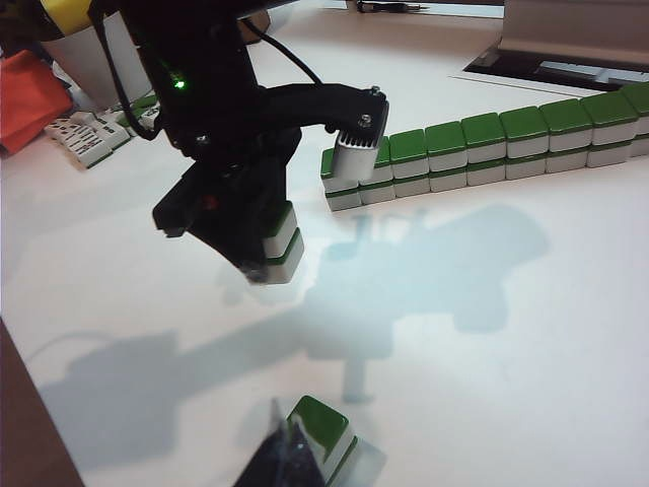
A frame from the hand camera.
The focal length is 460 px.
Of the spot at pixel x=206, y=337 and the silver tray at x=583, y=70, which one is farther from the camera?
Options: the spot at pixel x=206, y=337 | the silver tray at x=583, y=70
the silver tray at x=583, y=70
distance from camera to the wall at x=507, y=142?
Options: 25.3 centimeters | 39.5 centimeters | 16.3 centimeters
39.5 centimeters
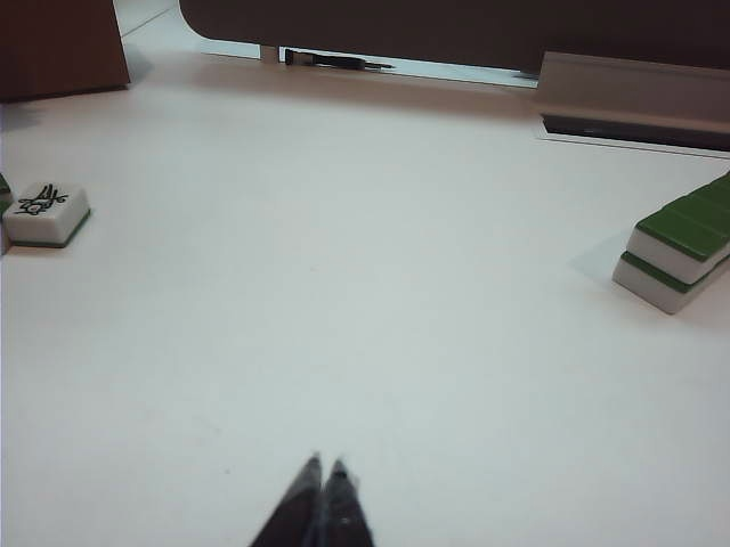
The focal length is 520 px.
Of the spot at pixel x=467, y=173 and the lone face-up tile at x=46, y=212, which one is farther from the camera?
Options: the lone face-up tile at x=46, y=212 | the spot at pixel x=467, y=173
the spot at pixel x=467, y=173
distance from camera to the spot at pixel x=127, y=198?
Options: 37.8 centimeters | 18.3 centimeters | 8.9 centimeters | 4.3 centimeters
37.8 centimeters
